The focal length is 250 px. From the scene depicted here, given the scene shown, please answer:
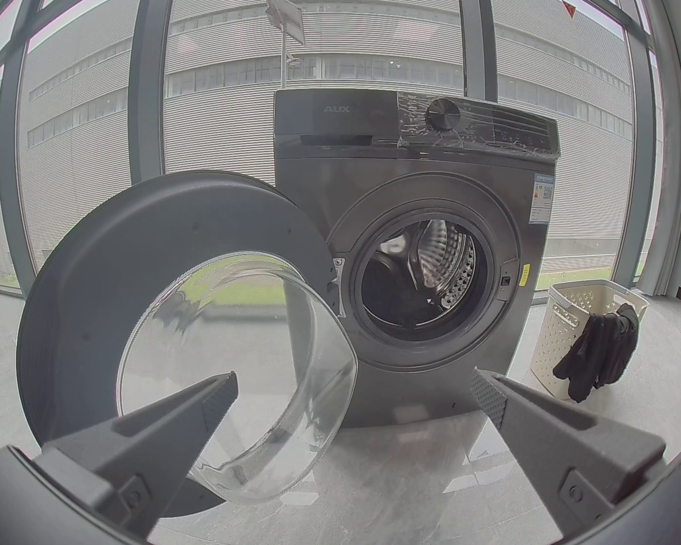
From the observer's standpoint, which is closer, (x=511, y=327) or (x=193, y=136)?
(x=511, y=327)

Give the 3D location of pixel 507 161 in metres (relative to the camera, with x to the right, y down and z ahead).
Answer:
(0.331, -0.214, 0.404)

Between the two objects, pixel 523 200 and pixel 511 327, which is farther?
pixel 511 327

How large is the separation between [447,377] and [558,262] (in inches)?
50.38

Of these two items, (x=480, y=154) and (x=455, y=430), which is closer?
(x=480, y=154)

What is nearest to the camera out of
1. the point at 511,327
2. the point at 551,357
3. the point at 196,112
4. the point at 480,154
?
the point at 480,154

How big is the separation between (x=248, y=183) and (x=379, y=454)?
2.388ft

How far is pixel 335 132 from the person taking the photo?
0.38 meters

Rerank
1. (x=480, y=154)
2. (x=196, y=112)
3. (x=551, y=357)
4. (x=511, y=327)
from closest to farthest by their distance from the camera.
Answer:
(x=480, y=154), (x=511, y=327), (x=551, y=357), (x=196, y=112)

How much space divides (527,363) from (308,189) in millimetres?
1086

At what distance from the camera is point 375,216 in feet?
1.48

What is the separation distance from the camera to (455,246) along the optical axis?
21.66 inches

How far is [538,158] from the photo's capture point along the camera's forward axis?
400 mm

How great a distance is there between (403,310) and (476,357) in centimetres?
23.4

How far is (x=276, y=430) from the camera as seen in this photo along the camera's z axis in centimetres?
36.0

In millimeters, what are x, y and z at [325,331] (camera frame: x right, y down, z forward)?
(-21, 84, 354)

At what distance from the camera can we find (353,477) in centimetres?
54.9

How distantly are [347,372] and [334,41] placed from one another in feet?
4.01

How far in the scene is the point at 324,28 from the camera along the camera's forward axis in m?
0.78

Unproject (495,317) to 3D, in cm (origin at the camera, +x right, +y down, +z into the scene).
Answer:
(38.3, 11.9, 55.8)

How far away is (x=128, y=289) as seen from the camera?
168mm

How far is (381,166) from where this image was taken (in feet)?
1.34

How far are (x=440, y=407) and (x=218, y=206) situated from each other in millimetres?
757
